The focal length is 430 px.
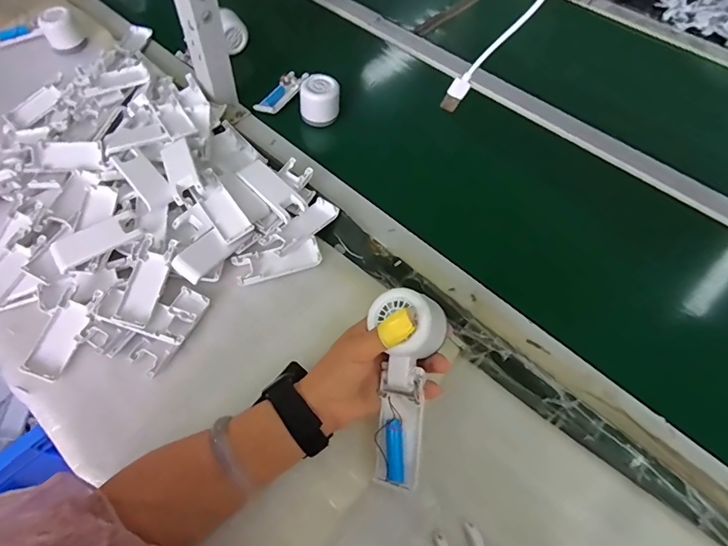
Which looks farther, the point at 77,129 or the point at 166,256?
the point at 77,129

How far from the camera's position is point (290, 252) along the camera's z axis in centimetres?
51.1

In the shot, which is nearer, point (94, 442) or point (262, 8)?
point (94, 442)

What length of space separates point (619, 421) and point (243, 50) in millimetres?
767

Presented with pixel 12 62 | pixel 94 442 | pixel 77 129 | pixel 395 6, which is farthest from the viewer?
pixel 395 6

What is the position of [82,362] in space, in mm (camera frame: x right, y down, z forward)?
(-297, 94, 424)

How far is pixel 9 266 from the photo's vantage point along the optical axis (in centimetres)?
45.1

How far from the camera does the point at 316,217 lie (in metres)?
0.54

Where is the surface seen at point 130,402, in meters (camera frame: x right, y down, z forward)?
(-0.244, 0.135, 0.424)

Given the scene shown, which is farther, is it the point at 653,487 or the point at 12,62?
the point at 12,62

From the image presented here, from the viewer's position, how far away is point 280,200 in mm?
541

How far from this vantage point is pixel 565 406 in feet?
1.54

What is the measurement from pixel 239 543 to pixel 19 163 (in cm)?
52.5

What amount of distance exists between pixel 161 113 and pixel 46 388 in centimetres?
38.6

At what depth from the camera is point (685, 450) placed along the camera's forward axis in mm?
457

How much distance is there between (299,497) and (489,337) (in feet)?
0.86

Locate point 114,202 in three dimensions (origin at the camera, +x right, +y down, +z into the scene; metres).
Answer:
(-0.301, -0.086, 0.488)

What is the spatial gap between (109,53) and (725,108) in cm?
99.5

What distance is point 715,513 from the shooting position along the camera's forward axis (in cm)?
42.2

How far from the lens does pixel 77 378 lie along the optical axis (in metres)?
0.42

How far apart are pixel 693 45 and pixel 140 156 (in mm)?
938

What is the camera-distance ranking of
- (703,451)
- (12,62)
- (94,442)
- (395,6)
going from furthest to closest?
1. (395,6)
2. (12,62)
3. (703,451)
4. (94,442)

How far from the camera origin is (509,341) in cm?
49.9
